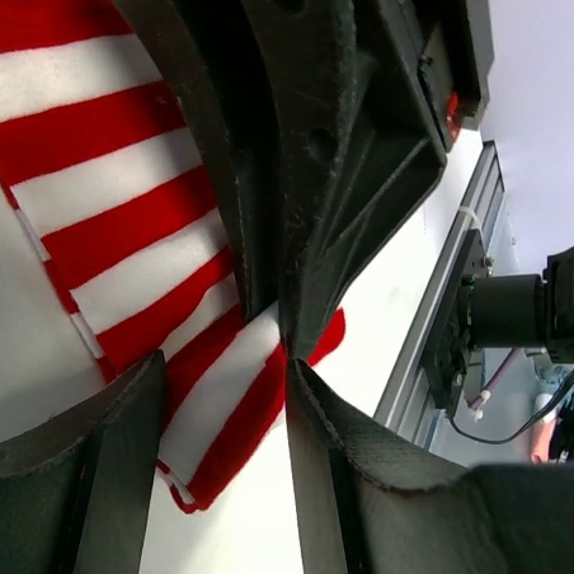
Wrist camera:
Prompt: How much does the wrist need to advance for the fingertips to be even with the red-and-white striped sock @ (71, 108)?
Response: Approximately 5.1 cm.

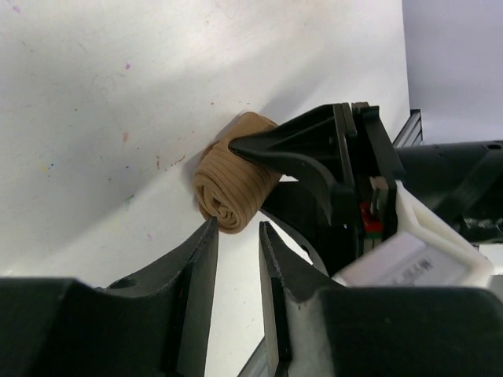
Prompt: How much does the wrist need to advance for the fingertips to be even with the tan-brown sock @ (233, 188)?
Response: Approximately 4.4 cm.

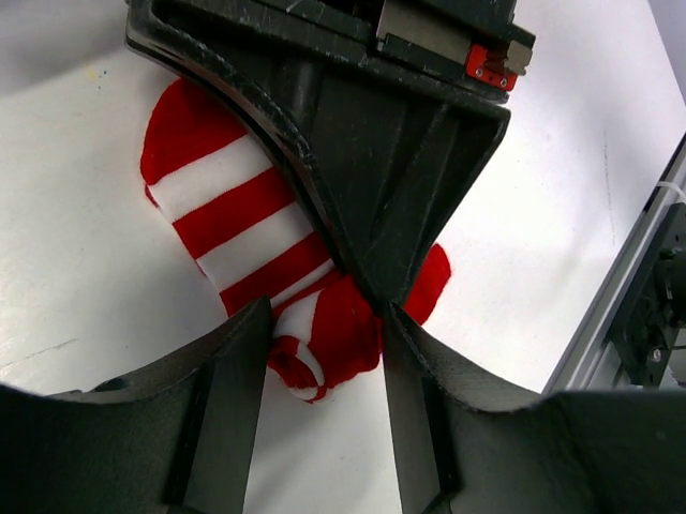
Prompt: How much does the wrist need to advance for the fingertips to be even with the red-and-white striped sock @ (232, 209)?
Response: Approximately 3.2 cm.

